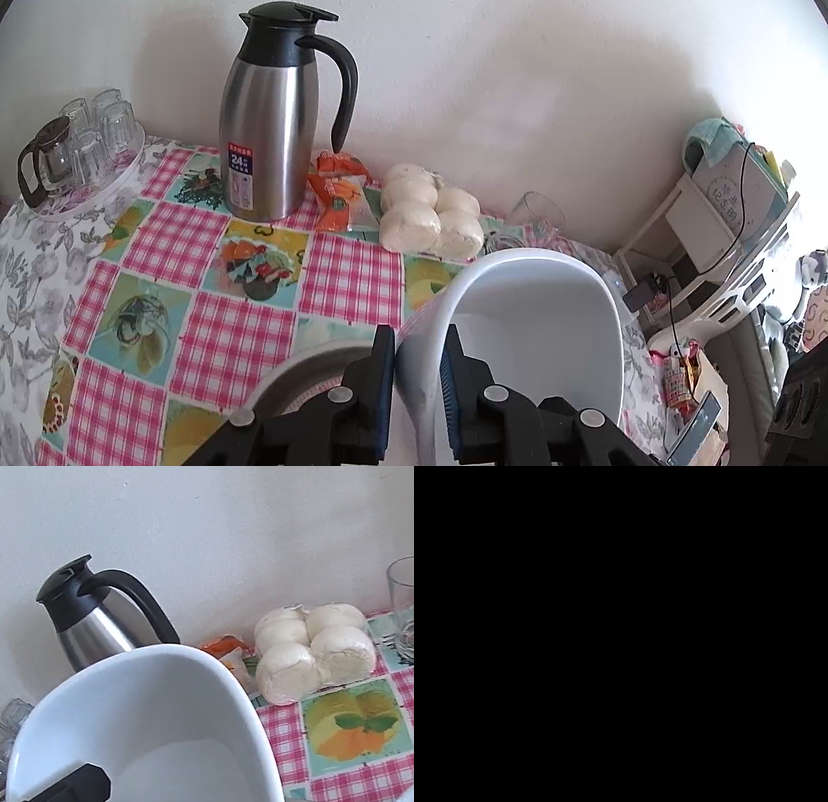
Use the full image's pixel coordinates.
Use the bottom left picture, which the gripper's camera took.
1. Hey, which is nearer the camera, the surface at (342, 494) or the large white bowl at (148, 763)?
It looks like the large white bowl at (148, 763) is nearer.
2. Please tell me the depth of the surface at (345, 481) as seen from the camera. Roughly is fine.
Looks like 43 cm.
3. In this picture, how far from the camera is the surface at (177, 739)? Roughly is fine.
About 14 cm.
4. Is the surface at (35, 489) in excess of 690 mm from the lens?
Nope.
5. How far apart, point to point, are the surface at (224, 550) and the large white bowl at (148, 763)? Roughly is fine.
roughly 42 cm
